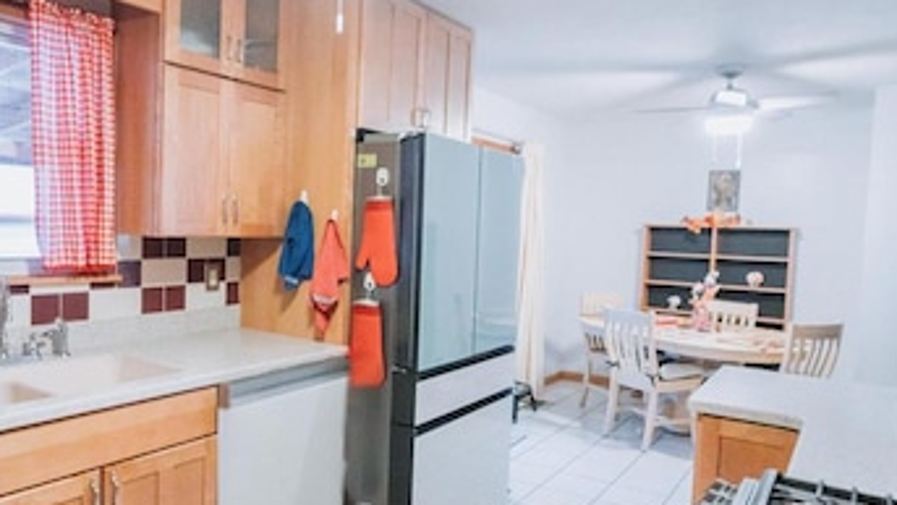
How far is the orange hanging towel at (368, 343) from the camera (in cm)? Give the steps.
Edge pixels: (364, 300), (367, 388)
True span ~ 33.1 cm
Span in pixels = sqrt((367 - 364)**2 + (388 - 300)**2) = 88 px
Focal length ~ 670 px
Depth = focal length * true span / span in pixels = 670 * 33.1 / 88 = 252.0 cm
